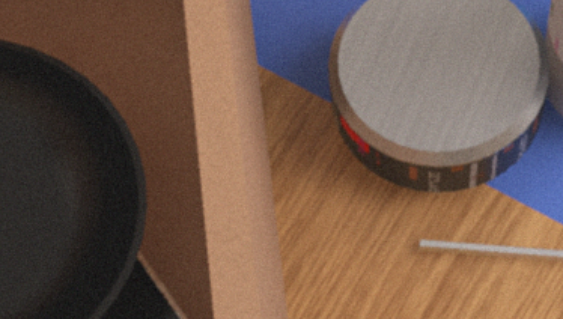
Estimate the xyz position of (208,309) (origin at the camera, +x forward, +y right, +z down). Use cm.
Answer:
(56.7, -2.8, 5.8)

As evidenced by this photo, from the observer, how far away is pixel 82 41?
619 millimetres

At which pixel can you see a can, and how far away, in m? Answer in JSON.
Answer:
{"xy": [438, 82], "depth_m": 0.562}

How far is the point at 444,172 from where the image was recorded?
558mm

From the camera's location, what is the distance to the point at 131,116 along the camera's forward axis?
1.979 ft

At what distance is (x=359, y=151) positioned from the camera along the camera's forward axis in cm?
57.5

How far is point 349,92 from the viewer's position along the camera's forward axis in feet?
1.849

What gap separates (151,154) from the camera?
59.5 cm

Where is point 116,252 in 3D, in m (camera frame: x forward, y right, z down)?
(0.540, -0.061, 0.034)

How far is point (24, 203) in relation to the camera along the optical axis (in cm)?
56.7

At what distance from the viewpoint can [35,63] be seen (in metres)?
0.563
